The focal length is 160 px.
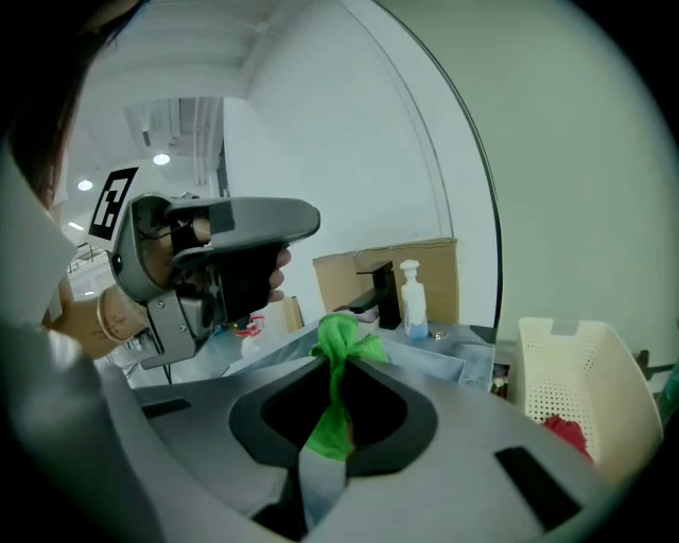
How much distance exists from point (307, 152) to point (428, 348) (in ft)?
2.79

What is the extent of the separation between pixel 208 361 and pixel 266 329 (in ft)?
3.76

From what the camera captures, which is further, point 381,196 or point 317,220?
point 381,196

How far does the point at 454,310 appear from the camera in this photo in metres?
0.35

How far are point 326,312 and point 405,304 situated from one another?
0.56 metres

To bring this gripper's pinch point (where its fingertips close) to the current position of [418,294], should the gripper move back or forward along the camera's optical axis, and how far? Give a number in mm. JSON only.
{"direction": "forward", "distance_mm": 198}

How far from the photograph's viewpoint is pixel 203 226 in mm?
80

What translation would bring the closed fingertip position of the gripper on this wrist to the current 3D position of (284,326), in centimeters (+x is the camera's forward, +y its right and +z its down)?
(107.8, -43.0, 35.5)

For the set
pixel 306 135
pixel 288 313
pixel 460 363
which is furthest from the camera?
pixel 288 313

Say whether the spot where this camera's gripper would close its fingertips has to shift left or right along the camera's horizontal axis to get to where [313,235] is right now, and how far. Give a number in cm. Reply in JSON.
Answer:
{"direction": "left", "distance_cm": 12.3}

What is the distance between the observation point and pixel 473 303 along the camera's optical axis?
31.8 cm

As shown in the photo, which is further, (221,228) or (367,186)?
(367,186)

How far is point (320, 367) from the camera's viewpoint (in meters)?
0.09

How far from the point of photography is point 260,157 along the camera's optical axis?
97.4cm

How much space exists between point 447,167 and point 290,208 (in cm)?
37.6

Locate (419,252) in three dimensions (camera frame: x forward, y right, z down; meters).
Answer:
(0.384, 0.203, -0.055)

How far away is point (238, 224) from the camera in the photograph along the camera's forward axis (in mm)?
87

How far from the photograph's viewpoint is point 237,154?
140.9 cm

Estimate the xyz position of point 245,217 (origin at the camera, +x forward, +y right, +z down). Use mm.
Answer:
(89, -60, -36)

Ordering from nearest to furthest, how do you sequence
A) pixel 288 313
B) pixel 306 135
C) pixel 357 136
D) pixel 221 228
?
1. pixel 221 228
2. pixel 357 136
3. pixel 306 135
4. pixel 288 313

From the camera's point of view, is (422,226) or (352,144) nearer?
(422,226)

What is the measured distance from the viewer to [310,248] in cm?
80.2

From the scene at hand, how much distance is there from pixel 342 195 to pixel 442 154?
364mm

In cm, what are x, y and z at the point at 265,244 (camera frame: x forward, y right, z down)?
(10.4, -5.2, -2.1)

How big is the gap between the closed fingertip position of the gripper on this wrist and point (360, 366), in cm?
2.6

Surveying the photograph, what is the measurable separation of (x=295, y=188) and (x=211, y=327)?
32.37 inches

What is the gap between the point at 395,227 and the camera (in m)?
0.45
